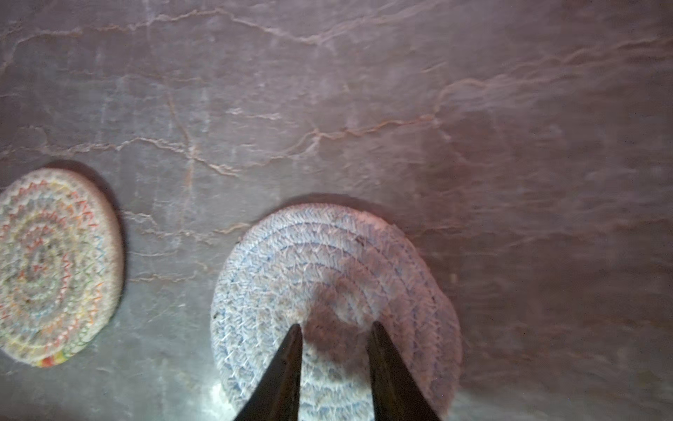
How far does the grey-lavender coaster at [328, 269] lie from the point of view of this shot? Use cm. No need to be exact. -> 10 cm.
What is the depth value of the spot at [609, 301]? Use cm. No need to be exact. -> 9 cm.
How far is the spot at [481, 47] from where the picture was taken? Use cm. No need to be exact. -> 10 cm.
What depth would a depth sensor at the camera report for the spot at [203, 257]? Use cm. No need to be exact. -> 12 cm.
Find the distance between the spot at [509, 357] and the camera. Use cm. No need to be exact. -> 9 cm.
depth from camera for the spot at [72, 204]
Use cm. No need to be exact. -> 13 cm.
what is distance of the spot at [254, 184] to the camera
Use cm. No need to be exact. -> 12 cm.
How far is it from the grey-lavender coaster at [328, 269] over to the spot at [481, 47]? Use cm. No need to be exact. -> 11 cm.
